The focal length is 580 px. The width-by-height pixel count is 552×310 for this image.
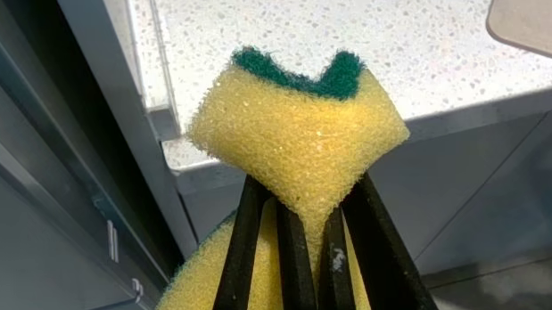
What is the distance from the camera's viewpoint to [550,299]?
118.7 centimetres

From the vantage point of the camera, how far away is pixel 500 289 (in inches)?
47.13

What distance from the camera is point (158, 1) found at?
0.411m

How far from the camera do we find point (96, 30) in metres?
0.245

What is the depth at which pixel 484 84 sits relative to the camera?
38.5 cm

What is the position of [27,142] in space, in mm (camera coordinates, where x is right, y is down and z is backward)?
(-117, -6, -270)

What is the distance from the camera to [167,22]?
1.323ft

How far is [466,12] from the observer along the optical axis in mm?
411

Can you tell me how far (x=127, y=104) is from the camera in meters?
0.309

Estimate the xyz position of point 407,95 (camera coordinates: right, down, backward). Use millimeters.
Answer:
(87, -38, -381)

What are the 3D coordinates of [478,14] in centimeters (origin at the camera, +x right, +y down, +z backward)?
(14.2, -9.8, -41.0)

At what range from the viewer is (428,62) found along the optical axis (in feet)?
1.287
